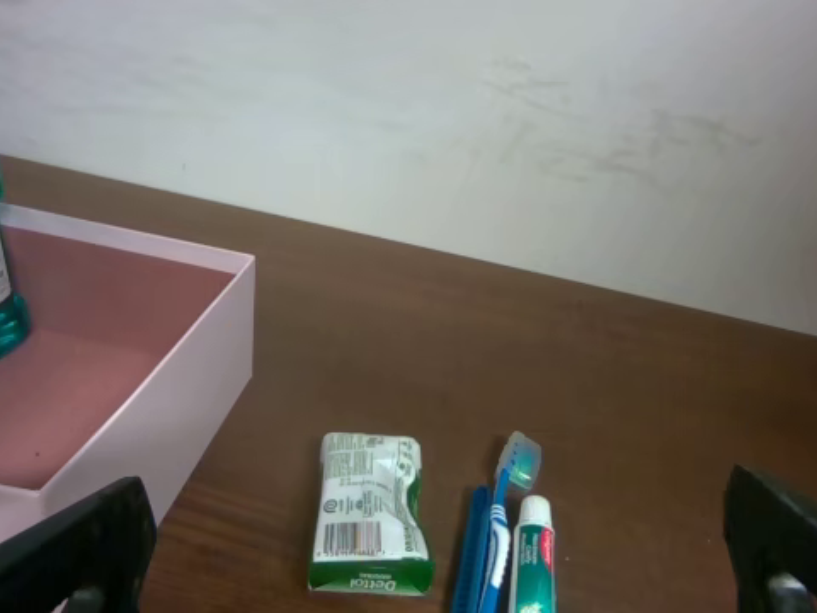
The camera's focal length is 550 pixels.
Query: Would a leftward swipe starting at the green soap packet at (371, 559), as seen by the camera, head toward the toothbrush at (521, 453)?
Result: no
Query: To drag the green soap packet at (371, 559) away from the toothbrush at (521, 453), should I pull it leftward in the picture?
Result: yes
Query: Reading the picture as a north-up map, is the toothbrush at (521, 453) further north than the green soap packet at (371, 559)?
Result: yes
